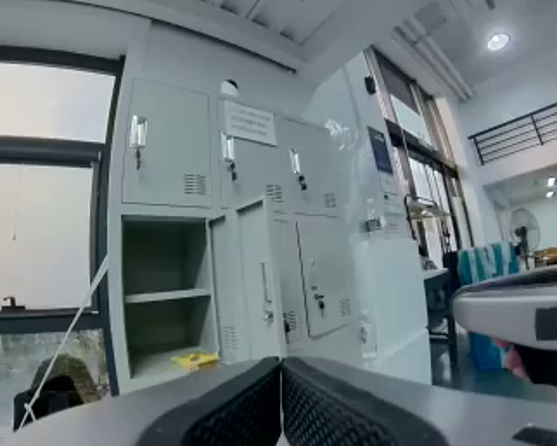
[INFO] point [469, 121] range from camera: 5.454m.
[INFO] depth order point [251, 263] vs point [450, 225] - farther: Point [450, 225].
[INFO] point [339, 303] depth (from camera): 0.977m.
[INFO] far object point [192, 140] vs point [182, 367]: Point [192, 140].
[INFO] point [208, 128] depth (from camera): 0.818m.
